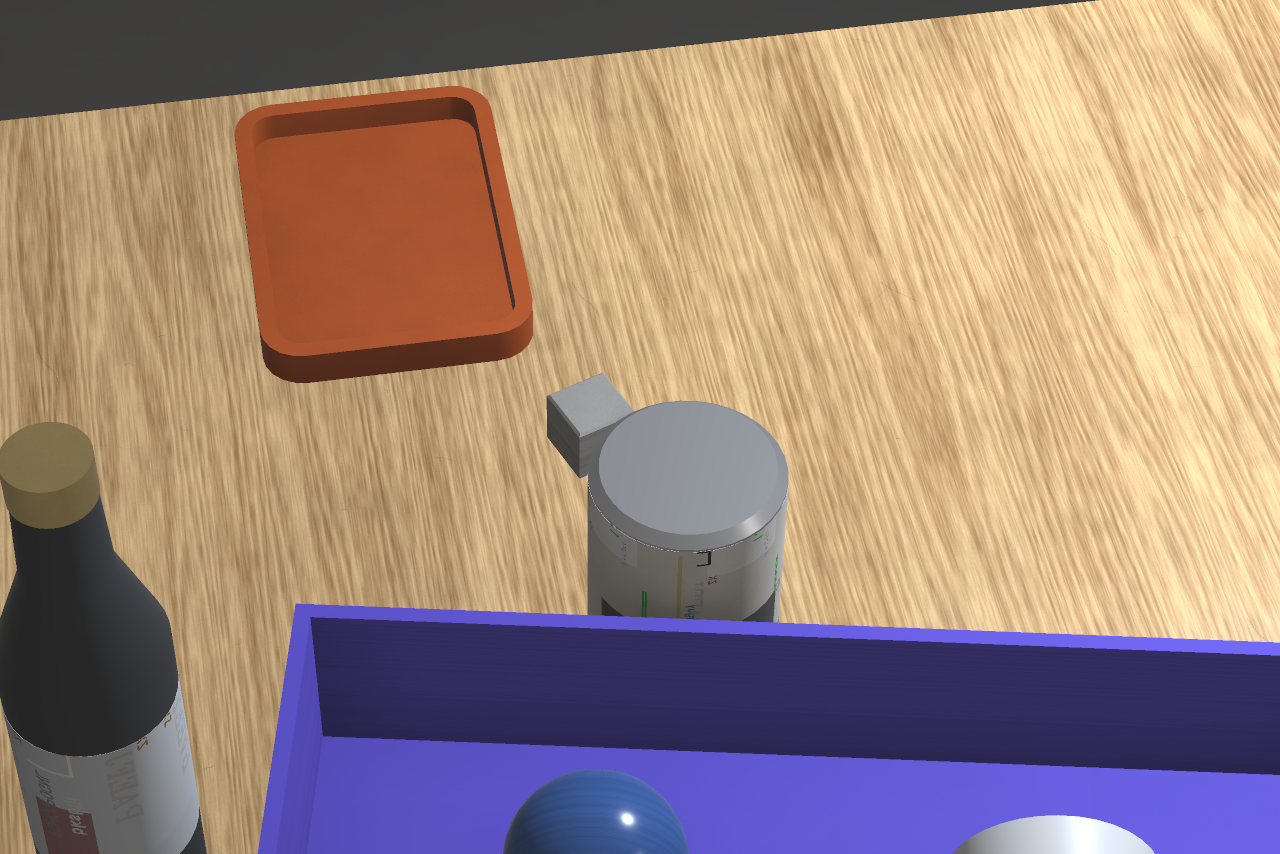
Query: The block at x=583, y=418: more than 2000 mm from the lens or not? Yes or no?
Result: no
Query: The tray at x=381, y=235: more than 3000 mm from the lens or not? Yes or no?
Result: no
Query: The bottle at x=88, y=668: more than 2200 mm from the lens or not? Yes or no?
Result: no
